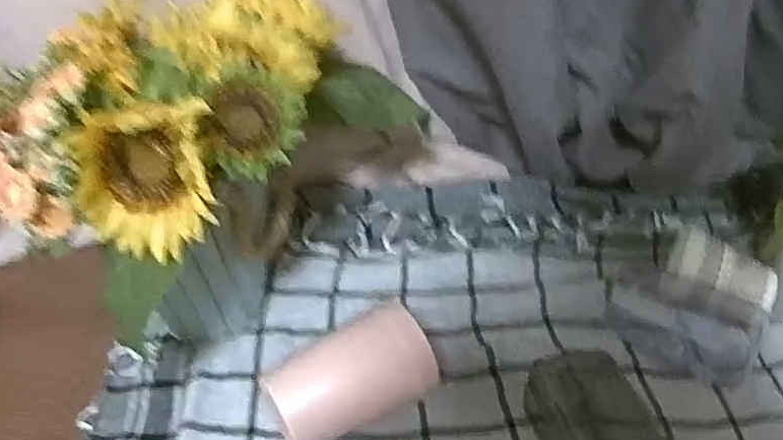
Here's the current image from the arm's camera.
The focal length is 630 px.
Measured across, the plain pink cup @ (x=376, y=365) comes to 6.2cm.
Based on the photo, the length of the plain pink cup @ (x=376, y=365) is estimated at 10.5cm.
The plain pink cup @ (x=376, y=365) sits 39.3cm from the camera.
